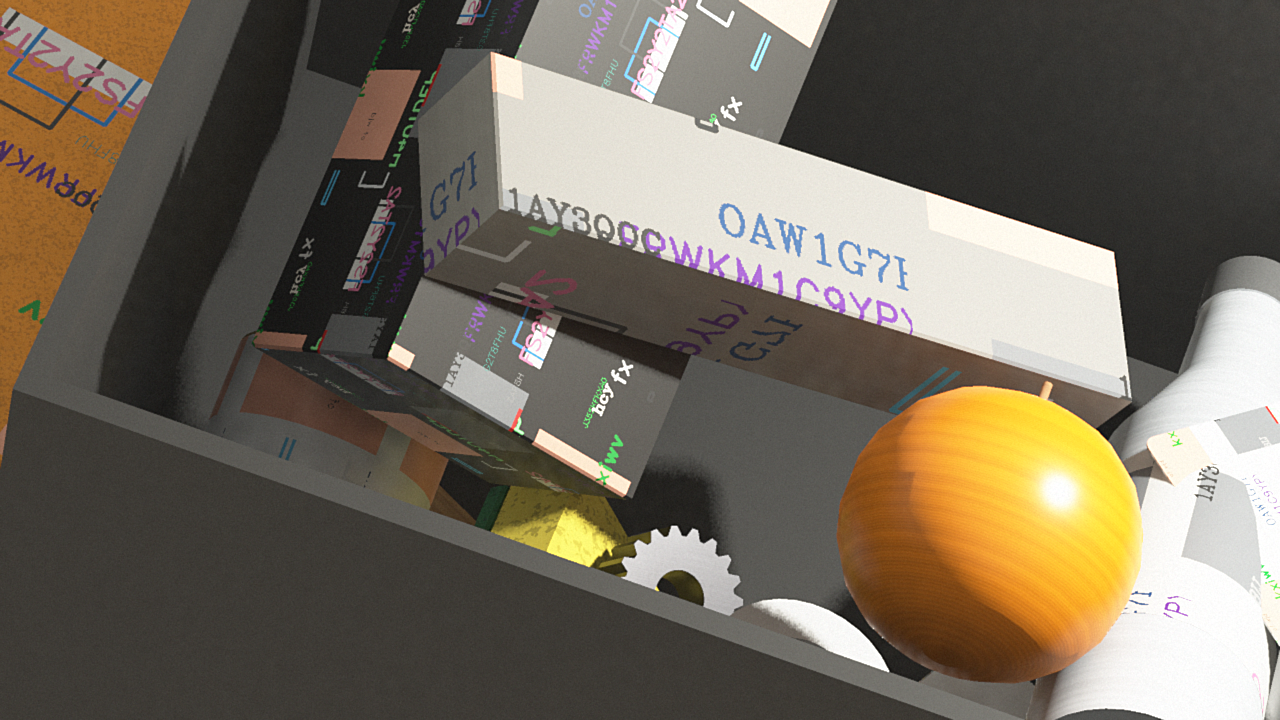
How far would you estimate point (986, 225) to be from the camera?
1.45 meters

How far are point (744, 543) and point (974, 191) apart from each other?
127 mm

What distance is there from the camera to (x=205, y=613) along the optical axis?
53.52 inches

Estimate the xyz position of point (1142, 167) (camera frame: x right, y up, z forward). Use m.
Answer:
(0.147, 0.056, 1.580)

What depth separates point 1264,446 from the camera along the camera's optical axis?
146.6 cm

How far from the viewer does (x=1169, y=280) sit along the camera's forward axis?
1.62 metres

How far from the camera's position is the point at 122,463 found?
1.32 meters

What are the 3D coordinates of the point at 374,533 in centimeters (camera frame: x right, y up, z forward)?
(-6.4, -4.2, 131.1)

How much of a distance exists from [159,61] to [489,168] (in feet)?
1.03

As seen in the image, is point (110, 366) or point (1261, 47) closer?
point (110, 366)

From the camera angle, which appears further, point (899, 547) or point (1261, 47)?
point (1261, 47)

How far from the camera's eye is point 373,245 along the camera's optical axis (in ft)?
4.60

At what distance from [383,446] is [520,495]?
49 mm

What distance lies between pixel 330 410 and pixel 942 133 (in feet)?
0.74

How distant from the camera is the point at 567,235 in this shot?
1366mm

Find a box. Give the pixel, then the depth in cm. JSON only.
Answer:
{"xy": [755, 250], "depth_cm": 139.7}

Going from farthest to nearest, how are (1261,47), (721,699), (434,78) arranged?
1. (1261,47)
2. (434,78)
3. (721,699)

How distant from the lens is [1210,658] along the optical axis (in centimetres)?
139.7
